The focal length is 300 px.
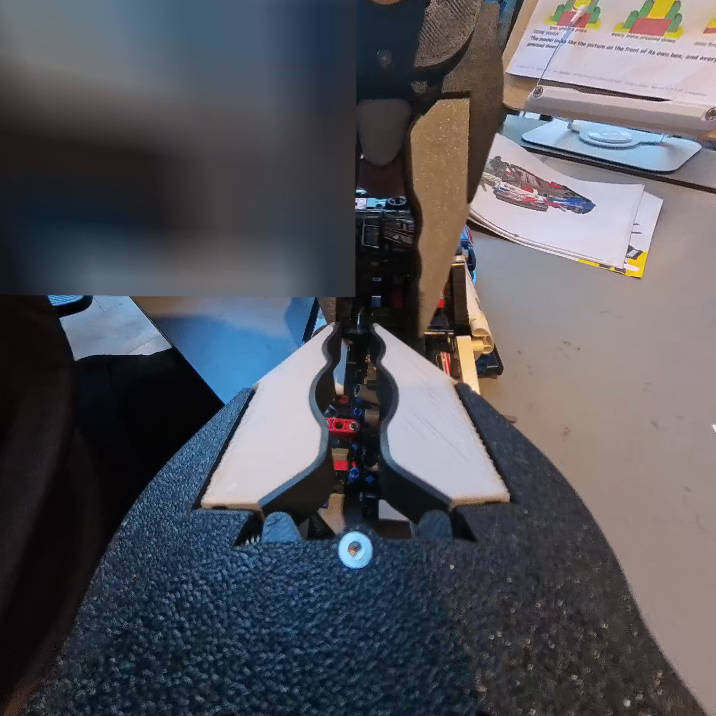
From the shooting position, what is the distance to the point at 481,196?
34.5cm

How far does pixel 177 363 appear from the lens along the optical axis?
1.184 ft

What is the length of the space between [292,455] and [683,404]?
255 millimetres

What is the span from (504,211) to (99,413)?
48.3 centimetres

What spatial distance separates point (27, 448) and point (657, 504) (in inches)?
13.41

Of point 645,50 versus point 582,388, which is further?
point 645,50

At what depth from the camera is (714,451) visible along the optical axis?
0.174 meters

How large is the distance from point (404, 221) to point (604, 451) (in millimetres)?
185

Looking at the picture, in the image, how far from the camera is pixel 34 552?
162mm

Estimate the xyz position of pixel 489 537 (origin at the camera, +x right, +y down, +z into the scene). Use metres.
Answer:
(0.025, 0.034, 0.057)

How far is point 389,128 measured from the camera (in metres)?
0.144

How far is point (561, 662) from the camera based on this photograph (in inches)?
1.58

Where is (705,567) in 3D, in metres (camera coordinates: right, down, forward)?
(0.162, 0.098, 0.140)

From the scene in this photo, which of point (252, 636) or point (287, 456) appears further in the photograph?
point (287, 456)

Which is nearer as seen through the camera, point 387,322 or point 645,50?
point 387,322

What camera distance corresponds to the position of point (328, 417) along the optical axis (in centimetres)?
15.4

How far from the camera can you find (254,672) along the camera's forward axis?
3.9cm
